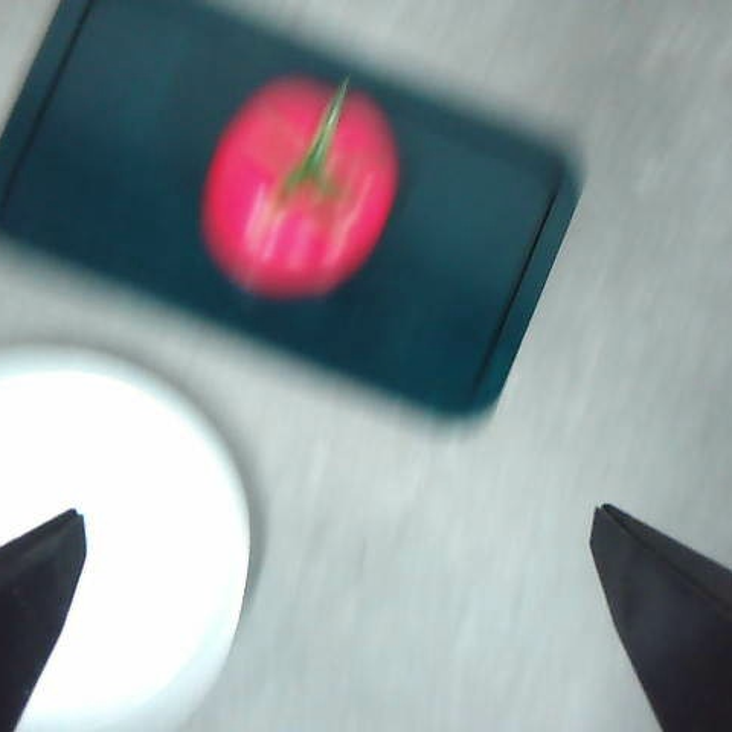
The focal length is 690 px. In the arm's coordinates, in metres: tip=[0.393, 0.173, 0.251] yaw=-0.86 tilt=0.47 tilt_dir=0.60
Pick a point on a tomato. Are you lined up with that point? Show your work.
Tomato: at (301, 183)
Going straight down, the gripper lands at: (313, 468)
Gap right in the picture ≈ -0.009 m
Gap up in the picture ≈ 0.117 m
Picture right, in the arm's axes = (cos(yaw), sin(yaw)) = (cos(-0.86), sin(-0.86)) = (0.652, -0.758)
Picture up, in the arm's axes = (-sin(yaw), cos(yaw)) = (0.758, 0.652)
Move = gap right × picture right + gap up × picture up = -0.009 × (0.652, -0.758) + 0.117 × (0.758, 0.652) = (0.083, 0.083) m
New position = tip + move = (0.393, 0.173) + (0.083, 0.083) = (0.476, 0.256) m
Length of the move = √(0.083² + 0.083²) = 0.117 m
Lined up (within 0.02 m)? 0.117 ≥ 0.02, so no
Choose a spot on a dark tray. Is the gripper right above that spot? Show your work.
Dark tray: at (93, 179)
Going straight down, the gripper lands at: (313, 468)
Gap right in the picture ≈ -0.106 m
Gap up in the picture ≈ 0.137 m
Picture right, in the arm's axes = (cos(yaw), sin(yaw)) = (cos(-0.86), sin(-0.86)) = (0.652, -0.758)
Picture up, in the arm's axes = (-sin(yaw), cos(yaw)) = (0.758, 0.652)
Move = gap right × picture right + gap up × picture up = -0.106 × (0.652, -0.758) + 0.137 × (0.758, 0.652) = (0.035, 0.170) m
New position = tip + move = (0.393, 0.173) + (0.035, 0.170) = (0.428, 0.343) m
Length of the move = √(0.035² + 0.170²) = 0.174 m
Lined up (within 0.02 m)? 0.174 ≥ 0.02, so no
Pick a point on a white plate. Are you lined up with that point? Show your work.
White plate: at (2, 441)
Going straight down, the gripper lands at: (313, 468)
Gap right in the picture ≈ -0.144 m
Gap up in the picture ≈ 0.013 m
Picture right, in the arm's axes = (cos(yaw), sin(yaw)) = (cos(-0.86), sin(-0.86)) = (0.652, -0.758)
Picture up, in the arm's axes = (-sin(yaw), cos(yaw)) = (0.758, 0.652)
Move = gap right × picture right + gap up × picture up = -0.144 × (0.652, -0.758) + 0.013 × (0.758, 0.652) = (-0.084, 0.118) m
New position = tip + move = (0.393, 0.173) + (-0.084, 0.118) = (0.309, 0.291) m
Length of the move = √((-0.084)² + 0.118²) = 0.145 m
Lined up (within 0.02 m)? 0.145 ≥ 0.02, so no
